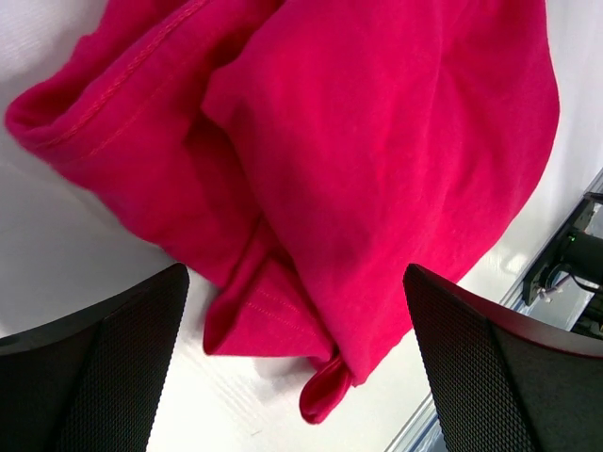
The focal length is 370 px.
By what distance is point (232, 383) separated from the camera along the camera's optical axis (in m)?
0.195

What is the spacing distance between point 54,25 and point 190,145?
0.046 metres

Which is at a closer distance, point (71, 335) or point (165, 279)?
point (71, 335)

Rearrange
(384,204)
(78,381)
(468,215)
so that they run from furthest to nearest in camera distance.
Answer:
(468,215)
(384,204)
(78,381)

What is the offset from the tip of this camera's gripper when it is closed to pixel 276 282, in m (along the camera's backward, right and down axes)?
(-0.017, -0.008, 0.006)

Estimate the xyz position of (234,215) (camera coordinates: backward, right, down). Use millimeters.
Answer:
(-148, -27, -5)

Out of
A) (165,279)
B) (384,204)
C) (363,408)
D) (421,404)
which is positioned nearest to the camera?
(165,279)

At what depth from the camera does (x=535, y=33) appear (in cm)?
16.9

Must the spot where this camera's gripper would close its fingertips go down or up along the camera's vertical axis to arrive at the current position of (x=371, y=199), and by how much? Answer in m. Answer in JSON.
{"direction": "up", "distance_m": 0.030}

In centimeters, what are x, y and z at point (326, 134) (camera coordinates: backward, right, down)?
(-11.9, 0.8, -3.0)

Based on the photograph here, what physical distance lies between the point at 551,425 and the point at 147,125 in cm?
11.3

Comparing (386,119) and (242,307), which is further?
(242,307)

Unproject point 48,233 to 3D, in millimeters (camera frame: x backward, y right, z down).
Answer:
(-115, -80, 2)

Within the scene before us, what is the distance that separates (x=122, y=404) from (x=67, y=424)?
23 millimetres

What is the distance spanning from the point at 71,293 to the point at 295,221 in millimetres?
81

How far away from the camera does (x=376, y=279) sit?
0.172 meters

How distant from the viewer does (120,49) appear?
10.0 centimetres

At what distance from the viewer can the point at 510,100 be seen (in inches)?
6.99

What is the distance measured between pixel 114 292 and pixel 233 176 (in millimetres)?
61

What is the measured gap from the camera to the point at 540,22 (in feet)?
0.555

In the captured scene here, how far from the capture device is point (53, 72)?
0.101 meters

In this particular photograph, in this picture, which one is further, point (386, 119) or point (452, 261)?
point (452, 261)

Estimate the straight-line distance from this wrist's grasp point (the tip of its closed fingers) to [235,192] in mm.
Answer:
40

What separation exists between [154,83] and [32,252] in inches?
2.62

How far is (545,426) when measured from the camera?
67mm

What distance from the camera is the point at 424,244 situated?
0.189 meters

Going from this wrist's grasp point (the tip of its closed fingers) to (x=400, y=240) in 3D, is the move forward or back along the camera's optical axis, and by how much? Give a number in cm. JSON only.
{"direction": "forward", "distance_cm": 2.1}
